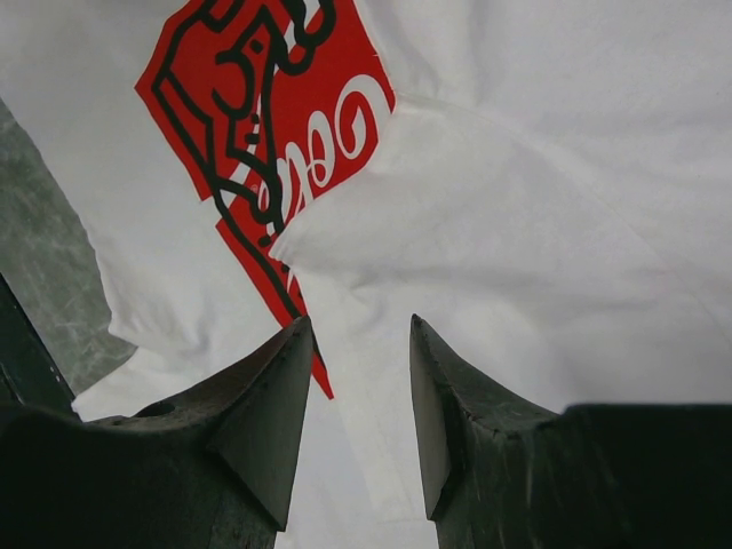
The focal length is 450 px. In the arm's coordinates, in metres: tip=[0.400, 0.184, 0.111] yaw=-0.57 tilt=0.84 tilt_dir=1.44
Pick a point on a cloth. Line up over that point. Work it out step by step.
Cloth: pixel (504, 170)
Where the gripper would land: (441, 287)
Error right in the picture ≈ 0.030 m
Error up in the picture ≈ 0.056 m
Picture right, in the arm's axes = (cos(yaw), sin(yaw)) = (cos(-0.57), sin(-0.57)) = (0.842, -0.540)
Picture up, in the arm's axes = (-sin(yaw), cos(yaw)) = (0.540, 0.842)
Move = error right · picture right + error up · picture up = 0.030 · (0.842, -0.540) + 0.056 · (0.540, 0.842) = (0.056, 0.031) m
New position = tip + move = (0.400, 0.184) + (0.056, 0.031) = (0.456, 0.215) m
Length of the move = √(0.056² + 0.031²) = 0.064 m
Lined up already (within 0.02 m)? 0.064 ≥ 0.02, so no
